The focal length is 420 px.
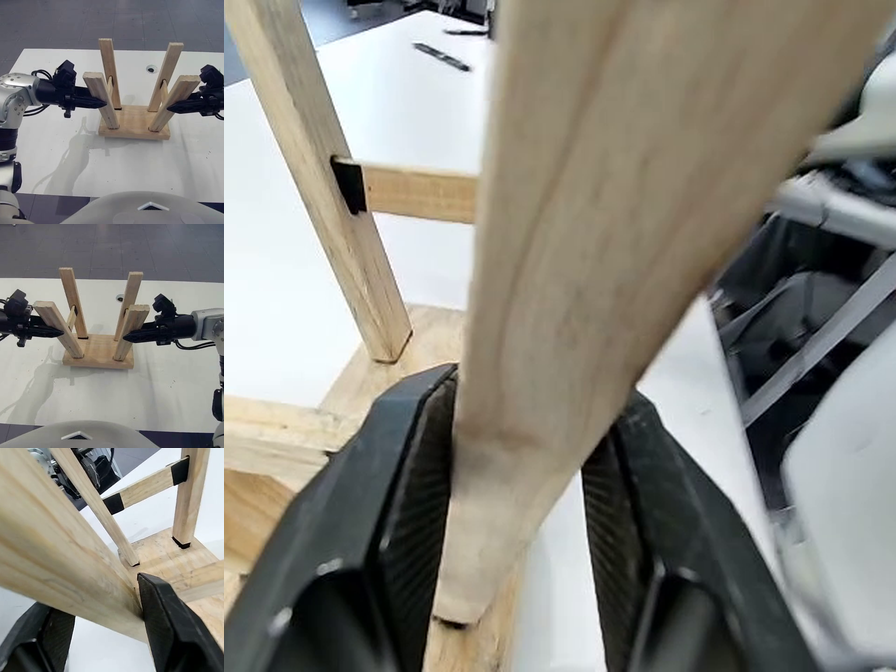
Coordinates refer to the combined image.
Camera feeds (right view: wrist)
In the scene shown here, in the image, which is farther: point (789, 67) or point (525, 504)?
point (525, 504)

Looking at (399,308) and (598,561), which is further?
(399,308)

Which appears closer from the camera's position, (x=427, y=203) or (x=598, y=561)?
(x=598, y=561)

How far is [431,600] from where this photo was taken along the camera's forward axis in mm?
68

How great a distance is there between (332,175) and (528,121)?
0.196 meters

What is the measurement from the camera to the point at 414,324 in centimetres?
29.8

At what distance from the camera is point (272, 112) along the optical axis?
0.566 ft

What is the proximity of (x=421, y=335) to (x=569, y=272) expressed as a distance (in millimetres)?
258

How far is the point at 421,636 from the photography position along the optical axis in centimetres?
6.2

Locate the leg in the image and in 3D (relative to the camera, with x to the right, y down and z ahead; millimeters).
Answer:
(614, 251), at (6, -9, 48)

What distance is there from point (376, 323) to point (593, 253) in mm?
230

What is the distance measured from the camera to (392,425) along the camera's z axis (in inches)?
2.46

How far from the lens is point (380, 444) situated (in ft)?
0.194

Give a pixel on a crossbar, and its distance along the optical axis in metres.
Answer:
(418, 190), 0.199 metres

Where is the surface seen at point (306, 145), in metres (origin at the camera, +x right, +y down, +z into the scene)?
(-0.110, -0.082, 0.181)

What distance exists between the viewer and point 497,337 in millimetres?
56

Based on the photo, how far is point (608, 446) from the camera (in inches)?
2.59

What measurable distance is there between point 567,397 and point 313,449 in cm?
6.4

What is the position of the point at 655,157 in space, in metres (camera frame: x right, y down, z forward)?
(0.009, -0.017, 0.041)
